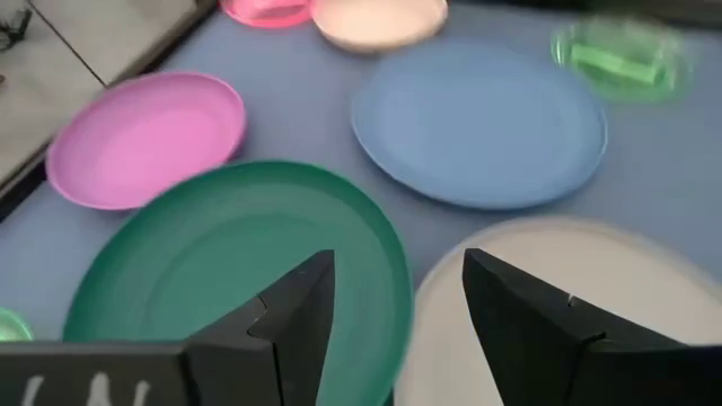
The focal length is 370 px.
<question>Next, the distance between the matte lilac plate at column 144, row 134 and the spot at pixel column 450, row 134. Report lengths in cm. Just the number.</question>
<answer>33.6</answer>
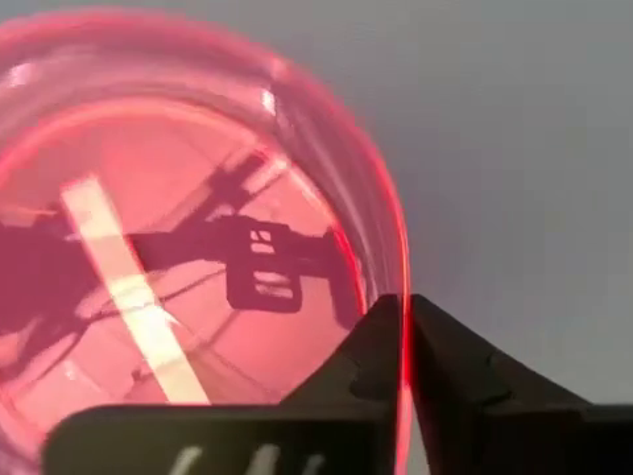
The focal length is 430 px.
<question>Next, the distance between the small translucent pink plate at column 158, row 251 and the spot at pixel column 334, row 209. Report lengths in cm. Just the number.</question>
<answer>5.4</answer>
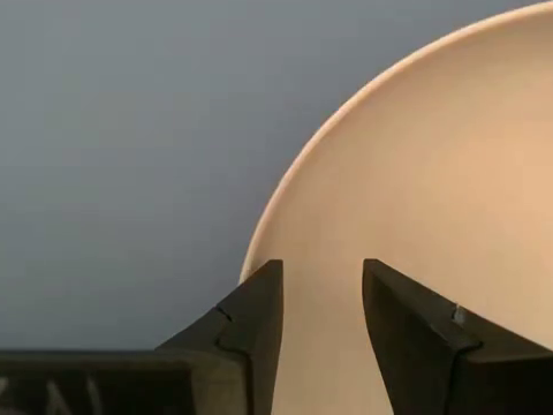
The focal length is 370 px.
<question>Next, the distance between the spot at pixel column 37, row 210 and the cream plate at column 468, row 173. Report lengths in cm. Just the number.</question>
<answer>15.5</answer>
